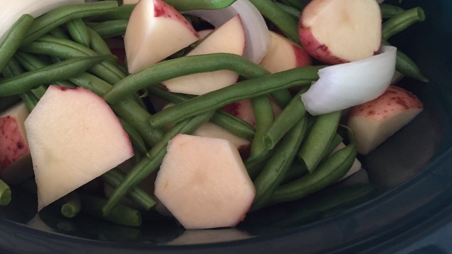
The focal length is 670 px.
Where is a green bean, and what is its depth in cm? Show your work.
Position in the image: (183, 70)
Opposite edges: (103, 96), (266, 70)
Size in the image = √((266 − 103)² + (96 − 70)²) = 165 px
Real size ≈ 7.8 cm
Distance = focal length × real size ÷ size in the image = 670 × 7.8 ÷ 165 = 31.7 cm
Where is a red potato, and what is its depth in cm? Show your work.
Position in the image: (73, 140)
Opposite edges: (39, 209), (93, 92)
Size in the image = √((93 − 39)² + (209 − 92)²) = 129 px
Real size ≈ 5.8 cm
Distance = focal length × real size ÷ size in the image = 670 × 5.8 ÷ 129 = 30.1 cm
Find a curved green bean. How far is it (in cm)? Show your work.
Position in the image: (236, 93)
Opposite edges: (149, 120), (321, 67)
Size in the image = √((321 − 149)² + (120 − 67)²) = 180 px
Real size ≈ 8.4 cm
Distance = focal length × real size ÷ size in the image = 670 × 8.4 ÷ 180 = 31.3 cm
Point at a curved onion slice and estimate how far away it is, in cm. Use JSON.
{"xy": [12, 4], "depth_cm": 32.3}
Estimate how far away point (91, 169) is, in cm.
30.0
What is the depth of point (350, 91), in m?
0.32
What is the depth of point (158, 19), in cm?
31.6
